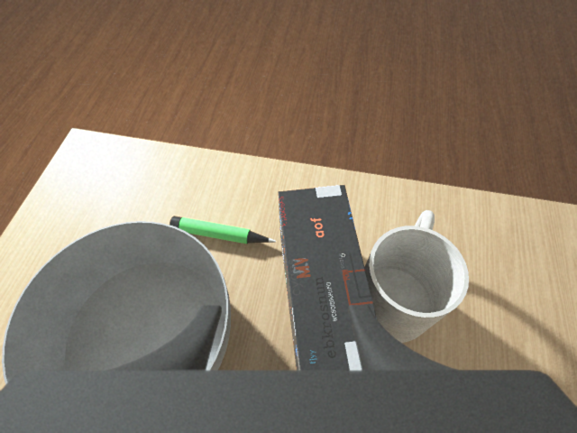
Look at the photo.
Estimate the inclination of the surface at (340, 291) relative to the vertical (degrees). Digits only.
90

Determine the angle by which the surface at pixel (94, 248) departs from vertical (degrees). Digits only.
5

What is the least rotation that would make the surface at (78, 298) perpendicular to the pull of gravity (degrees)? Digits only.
70

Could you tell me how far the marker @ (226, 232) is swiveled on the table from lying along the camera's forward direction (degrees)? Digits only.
77

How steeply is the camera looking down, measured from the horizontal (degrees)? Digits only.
60

